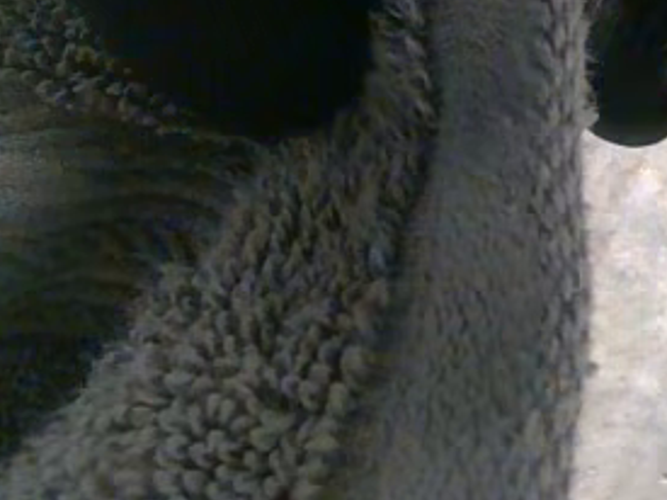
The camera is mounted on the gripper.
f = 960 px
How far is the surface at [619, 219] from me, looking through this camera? Close to 0.671 m.
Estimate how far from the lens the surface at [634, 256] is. 0.660 m, roughly.
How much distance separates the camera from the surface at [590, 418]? Roughly 0.640 m from the viewpoint.
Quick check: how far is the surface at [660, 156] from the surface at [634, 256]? Straight line: 0.078 m.
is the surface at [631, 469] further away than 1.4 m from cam no
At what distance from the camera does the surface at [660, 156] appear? Approximately 0.671 m.
